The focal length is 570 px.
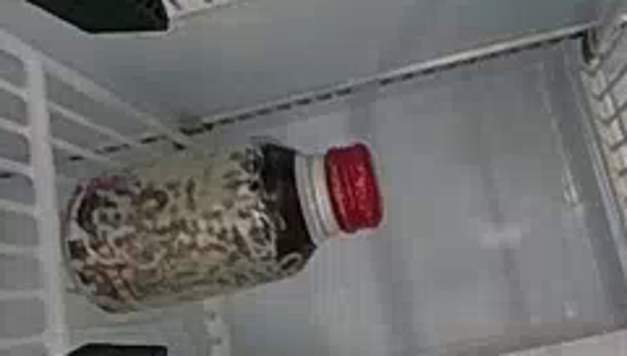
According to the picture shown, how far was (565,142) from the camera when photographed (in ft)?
1.219

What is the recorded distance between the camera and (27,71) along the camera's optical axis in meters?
0.256

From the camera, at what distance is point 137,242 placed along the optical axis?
0.235m

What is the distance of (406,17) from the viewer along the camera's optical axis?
0.300 meters

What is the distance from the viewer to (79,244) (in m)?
0.239

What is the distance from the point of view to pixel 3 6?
24.0 centimetres

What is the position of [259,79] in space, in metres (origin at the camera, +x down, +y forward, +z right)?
(-0.059, 0.348, -0.031)

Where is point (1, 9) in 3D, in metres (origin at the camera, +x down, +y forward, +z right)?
(-0.067, 0.241, -0.124)

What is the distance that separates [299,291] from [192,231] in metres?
0.181

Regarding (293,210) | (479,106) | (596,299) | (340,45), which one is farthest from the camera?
(479,106)

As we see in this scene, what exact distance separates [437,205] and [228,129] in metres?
0.157

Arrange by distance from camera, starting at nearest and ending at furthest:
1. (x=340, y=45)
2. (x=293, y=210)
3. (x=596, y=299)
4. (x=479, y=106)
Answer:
(x=293, y=210) → (x=340, y=45) → (x=596, y=299) → (x=479, y=106)

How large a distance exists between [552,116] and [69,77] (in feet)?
0.965

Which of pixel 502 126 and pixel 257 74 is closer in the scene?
pixel 257 74

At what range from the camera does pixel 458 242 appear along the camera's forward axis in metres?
0.379

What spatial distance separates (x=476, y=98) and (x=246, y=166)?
0.216 metres

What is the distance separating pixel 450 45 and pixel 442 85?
0.054m

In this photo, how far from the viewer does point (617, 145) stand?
332 mm

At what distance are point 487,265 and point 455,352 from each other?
0.200 ft

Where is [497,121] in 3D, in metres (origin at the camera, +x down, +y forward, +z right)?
(-0.039, 0.384, 0.128)

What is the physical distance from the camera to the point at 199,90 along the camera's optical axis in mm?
348

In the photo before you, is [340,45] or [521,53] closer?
[340,45]

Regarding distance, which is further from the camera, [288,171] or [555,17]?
[555,17]
